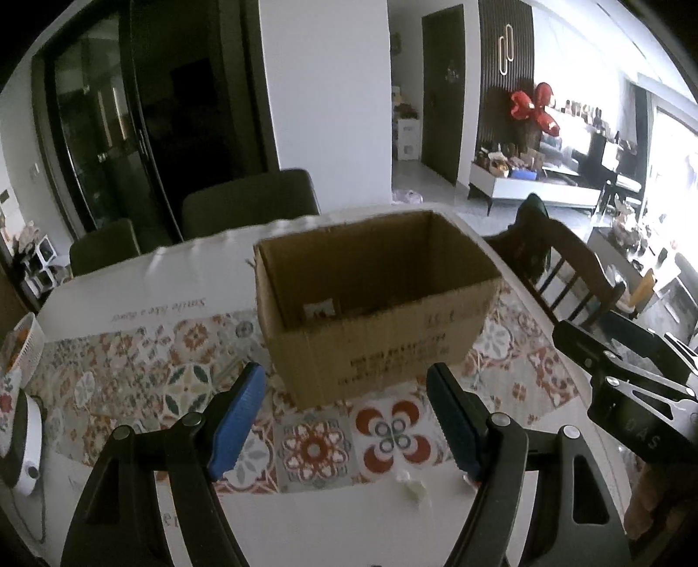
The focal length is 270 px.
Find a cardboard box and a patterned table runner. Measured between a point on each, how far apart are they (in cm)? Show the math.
Cardboard box: pixel (360, 305), depth ≈ 39.7 cm
Patterned table runner: pixel (144, 377), depth ≈ 32.8 cm
Difference in the image plane ≈ 36.5 cm
Depth difference = 39.7 - 32.8 = 6.9 cm
Straight-line distance = √(difference in the image plane² + depth difference²) = √(36.5² + 6.9²) = 37.1 cm
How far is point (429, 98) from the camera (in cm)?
244.7
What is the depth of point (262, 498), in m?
0.22
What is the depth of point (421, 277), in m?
0.39
